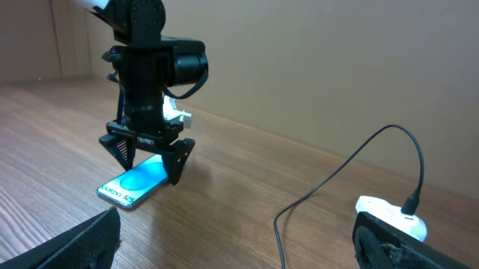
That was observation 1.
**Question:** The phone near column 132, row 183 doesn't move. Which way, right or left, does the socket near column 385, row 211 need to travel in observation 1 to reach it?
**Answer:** Left

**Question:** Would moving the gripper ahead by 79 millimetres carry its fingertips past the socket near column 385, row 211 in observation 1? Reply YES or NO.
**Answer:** NO

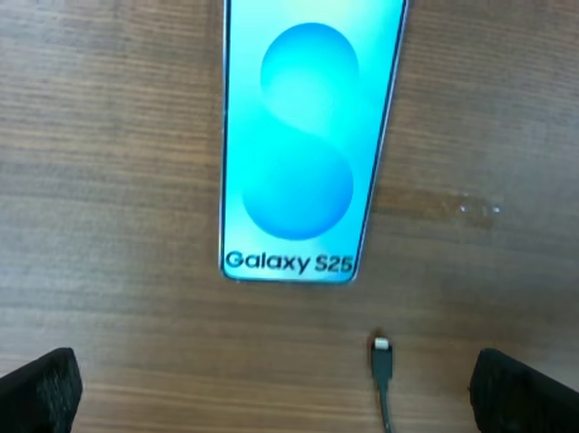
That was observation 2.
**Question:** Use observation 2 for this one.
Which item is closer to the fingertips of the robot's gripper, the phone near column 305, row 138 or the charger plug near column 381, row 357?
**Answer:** The phone

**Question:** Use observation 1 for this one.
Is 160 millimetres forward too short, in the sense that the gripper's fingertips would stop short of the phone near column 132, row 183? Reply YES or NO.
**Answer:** YES

